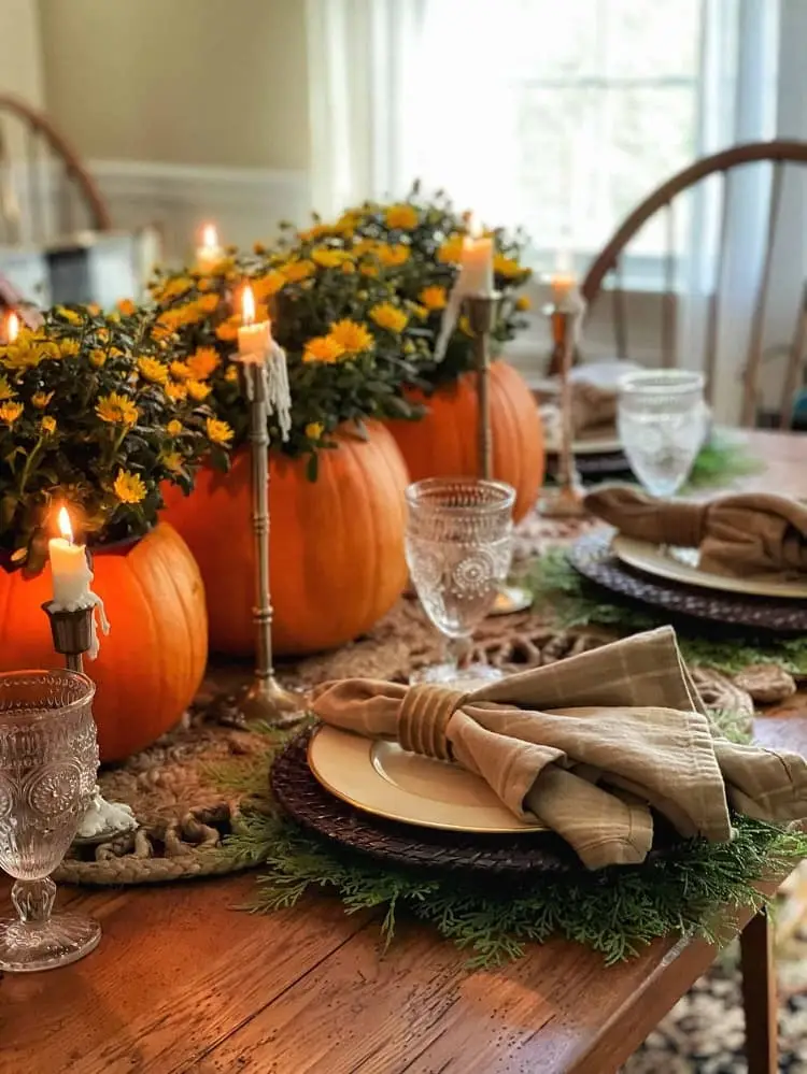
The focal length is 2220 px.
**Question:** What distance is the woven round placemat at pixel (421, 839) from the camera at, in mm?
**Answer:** 1563 millimetres

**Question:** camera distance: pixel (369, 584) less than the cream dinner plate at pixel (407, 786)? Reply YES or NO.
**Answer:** NO

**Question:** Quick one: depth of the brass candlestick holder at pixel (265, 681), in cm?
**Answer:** 184.5 centimetres

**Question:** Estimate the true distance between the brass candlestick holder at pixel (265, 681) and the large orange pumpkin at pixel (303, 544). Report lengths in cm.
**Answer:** 14.6 centimetres

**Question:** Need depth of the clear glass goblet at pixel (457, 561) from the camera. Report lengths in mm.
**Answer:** 1857 millimetres

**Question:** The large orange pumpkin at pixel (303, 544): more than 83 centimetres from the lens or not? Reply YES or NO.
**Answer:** YES

